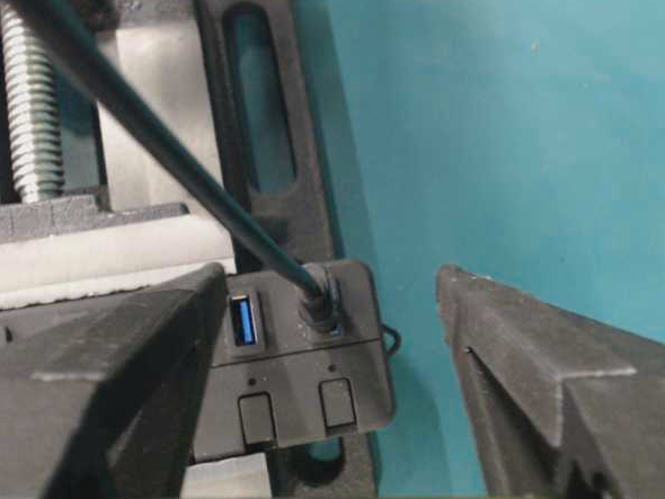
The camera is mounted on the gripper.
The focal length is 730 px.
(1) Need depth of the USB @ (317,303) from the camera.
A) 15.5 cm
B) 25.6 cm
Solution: A)
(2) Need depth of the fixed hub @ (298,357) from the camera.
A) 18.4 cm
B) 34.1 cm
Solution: A)
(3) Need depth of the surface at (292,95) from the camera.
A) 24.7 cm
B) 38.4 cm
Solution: A)
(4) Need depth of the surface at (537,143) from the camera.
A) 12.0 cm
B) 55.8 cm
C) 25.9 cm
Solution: C)
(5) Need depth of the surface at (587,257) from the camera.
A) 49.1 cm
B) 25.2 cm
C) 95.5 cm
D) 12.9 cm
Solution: B)
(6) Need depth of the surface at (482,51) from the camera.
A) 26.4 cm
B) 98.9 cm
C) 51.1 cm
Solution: A)
